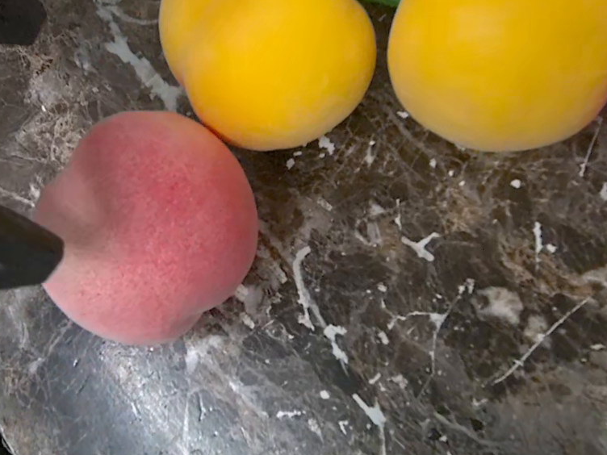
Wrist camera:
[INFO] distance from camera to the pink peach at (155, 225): 17cm.
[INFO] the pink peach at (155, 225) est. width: 7cm.
